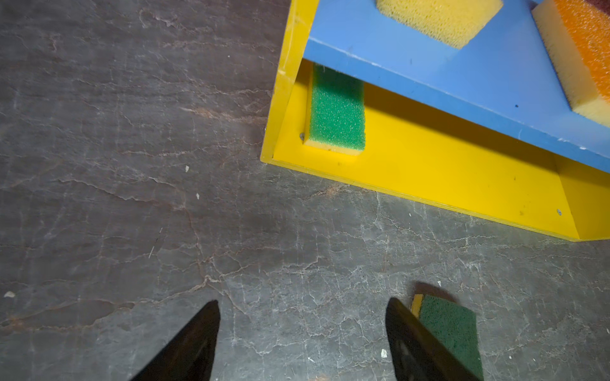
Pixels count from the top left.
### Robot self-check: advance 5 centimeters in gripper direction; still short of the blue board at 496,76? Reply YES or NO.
YES.

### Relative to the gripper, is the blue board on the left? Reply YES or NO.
NO.

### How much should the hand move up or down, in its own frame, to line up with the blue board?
Up by 8.6 centimeters.

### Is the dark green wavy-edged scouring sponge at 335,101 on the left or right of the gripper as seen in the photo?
Right.

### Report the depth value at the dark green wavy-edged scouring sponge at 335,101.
25.2 centimeters.

